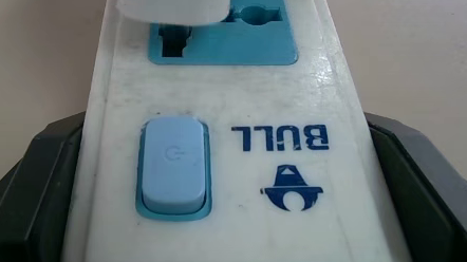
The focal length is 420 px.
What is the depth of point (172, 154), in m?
0.07
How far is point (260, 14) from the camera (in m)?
0.10
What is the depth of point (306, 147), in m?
0.08
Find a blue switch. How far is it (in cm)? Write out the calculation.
Location: (173, 176)
Endpoints: (173, 116), (173, 219)
Size in the image = 219 - 116 = 103 px
True size ≈ 1.9 cm
Distance from the camera = focal length · true size / size in the image = 420 · 1.9 / 103 = 7.7 cm
